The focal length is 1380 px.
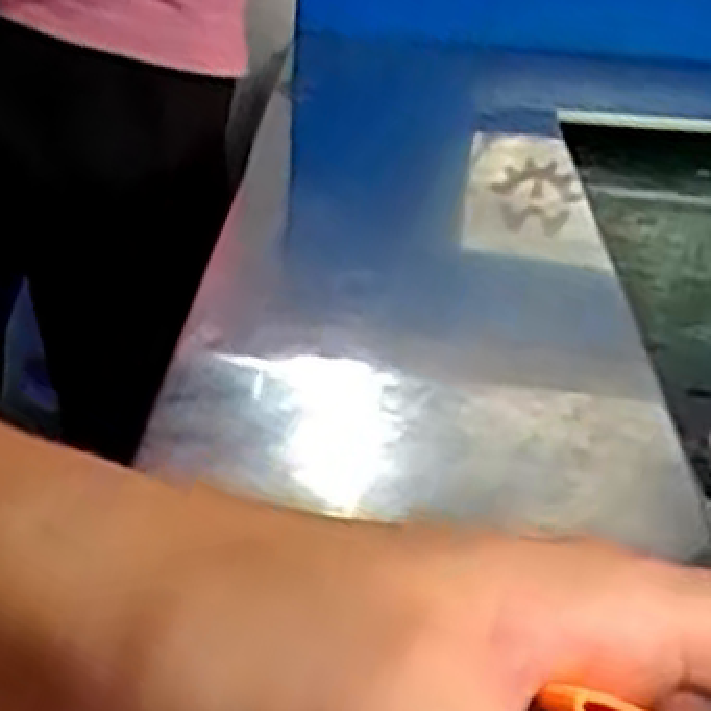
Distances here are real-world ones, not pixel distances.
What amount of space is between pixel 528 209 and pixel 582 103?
293 millimetres

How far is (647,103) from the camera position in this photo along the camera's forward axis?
1162mm

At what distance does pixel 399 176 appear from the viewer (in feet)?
5.473

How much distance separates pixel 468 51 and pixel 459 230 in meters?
0.342

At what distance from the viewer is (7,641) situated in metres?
0.211

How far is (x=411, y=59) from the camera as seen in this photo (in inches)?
56.56

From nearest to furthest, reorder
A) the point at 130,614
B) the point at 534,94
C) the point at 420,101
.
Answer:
the point at 130,614
the point at 534,94
the point at 420,101

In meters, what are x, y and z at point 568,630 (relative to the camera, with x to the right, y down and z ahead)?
(0.031, 0.040, 0.202)

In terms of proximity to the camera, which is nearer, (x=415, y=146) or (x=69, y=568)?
(x=69, y=568)

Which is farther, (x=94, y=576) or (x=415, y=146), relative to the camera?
(x=415, y=146)

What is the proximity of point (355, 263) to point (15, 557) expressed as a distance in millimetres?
1755

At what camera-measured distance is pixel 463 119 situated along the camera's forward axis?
1394 mm

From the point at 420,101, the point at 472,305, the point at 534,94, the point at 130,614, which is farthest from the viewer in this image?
the point at 472,305

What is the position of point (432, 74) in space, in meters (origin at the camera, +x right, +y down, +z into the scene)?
(0.080, -0.292, 1.422)

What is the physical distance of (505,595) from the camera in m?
0.198

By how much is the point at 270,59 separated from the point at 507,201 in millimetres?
452

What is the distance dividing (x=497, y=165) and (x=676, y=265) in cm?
26.7

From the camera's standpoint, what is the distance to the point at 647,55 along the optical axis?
1.263m

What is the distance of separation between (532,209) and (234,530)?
1.264 meters

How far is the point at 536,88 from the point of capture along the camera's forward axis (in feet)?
4.018

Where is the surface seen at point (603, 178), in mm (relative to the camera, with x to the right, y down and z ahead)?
(212, -152, 1171)

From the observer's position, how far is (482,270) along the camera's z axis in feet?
5.484

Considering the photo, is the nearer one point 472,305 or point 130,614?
point 130,614
